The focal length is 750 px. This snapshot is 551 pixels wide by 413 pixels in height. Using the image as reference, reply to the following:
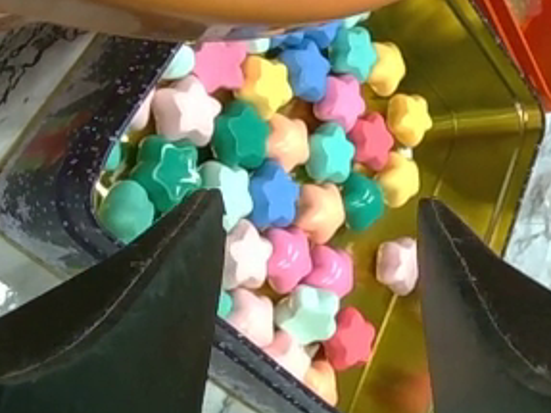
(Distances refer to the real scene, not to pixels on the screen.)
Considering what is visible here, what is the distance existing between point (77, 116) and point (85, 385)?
0.137 m

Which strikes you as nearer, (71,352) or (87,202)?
(71,352)

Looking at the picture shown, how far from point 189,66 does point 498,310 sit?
0.173 meters

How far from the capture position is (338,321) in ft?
0.966

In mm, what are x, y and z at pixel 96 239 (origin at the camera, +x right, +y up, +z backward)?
(-43, -7, -188)

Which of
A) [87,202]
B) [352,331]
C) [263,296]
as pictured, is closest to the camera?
[87,202]

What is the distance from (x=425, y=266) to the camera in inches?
5.25

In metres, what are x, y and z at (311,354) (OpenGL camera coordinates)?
(0.014, -0.056, -0.295)

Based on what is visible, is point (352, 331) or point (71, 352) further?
point (352, 331)

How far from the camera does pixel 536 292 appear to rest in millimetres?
93

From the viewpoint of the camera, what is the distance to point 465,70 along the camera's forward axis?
0.331 meters

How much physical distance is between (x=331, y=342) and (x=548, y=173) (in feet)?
0.663

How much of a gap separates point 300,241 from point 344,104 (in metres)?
0.056

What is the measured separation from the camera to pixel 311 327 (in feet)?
0.911

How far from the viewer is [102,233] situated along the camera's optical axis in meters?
0.184

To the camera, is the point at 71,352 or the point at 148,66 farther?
the point at 148,66

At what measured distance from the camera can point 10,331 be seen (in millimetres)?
88

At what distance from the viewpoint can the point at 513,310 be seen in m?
0.088

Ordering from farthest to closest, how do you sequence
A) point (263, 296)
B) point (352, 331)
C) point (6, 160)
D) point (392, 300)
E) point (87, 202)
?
point (392, 300), point (352, 331), point (263, 296), point (6, 160), point (87, 202)

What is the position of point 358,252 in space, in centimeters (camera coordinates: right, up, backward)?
(3.5, -1.9, -31.5)

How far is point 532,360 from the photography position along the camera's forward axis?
0.071 meters

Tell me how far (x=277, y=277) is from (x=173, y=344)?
6.34 inches

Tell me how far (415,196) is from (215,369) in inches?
5.39
